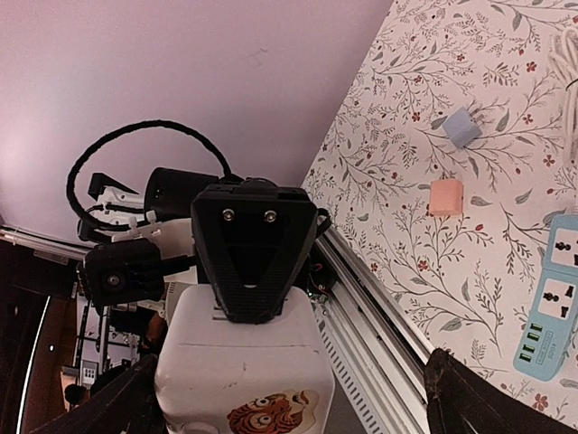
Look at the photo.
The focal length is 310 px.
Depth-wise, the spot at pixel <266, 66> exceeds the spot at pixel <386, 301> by 0.176 m.
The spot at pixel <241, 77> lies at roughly 0.601 m from the camera.
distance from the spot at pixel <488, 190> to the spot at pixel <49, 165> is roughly 0.830 m
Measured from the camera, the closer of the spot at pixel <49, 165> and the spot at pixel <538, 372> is the spot at pixel <538, 372>.
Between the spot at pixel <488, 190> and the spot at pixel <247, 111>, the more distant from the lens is the spot at pixel <247, 111>.
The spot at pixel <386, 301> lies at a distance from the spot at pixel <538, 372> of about 0.250 m.
